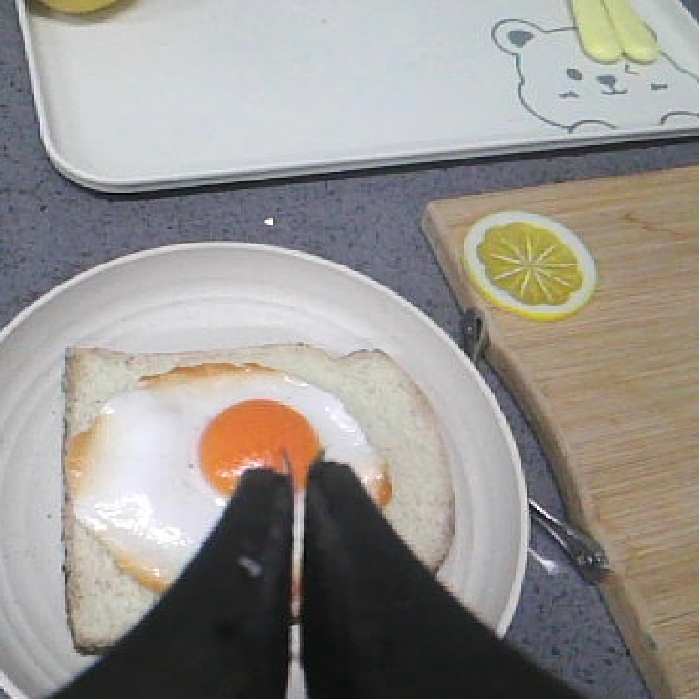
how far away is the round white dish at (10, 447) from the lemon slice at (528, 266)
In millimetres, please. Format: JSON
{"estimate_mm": 221}

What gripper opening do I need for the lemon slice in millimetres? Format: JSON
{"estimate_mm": 59}

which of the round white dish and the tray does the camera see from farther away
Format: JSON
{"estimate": "tray"}

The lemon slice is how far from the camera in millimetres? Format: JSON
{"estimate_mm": 398}

